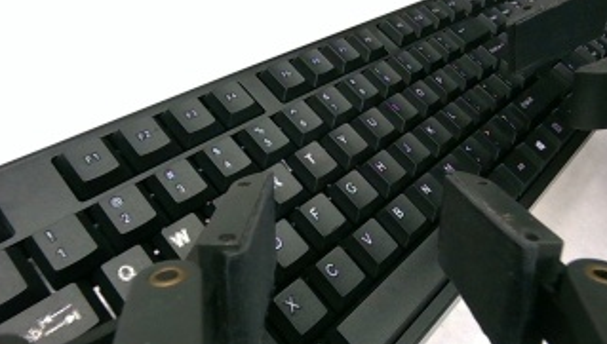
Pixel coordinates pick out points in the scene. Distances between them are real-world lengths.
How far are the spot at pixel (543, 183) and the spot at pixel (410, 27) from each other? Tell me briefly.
0.110 m or so.
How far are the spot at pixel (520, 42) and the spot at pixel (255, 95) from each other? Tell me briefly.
0.108 m or so.
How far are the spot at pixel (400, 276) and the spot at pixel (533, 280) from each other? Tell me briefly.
0.081 m or so.
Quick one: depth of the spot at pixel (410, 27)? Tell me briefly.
Its depth is about 0.230 m.
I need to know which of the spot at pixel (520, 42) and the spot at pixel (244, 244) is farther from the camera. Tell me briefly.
The spot at pixel (520, 42) is deeper.
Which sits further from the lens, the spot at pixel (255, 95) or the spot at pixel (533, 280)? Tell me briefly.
That's the spot at pixel (255, 95).
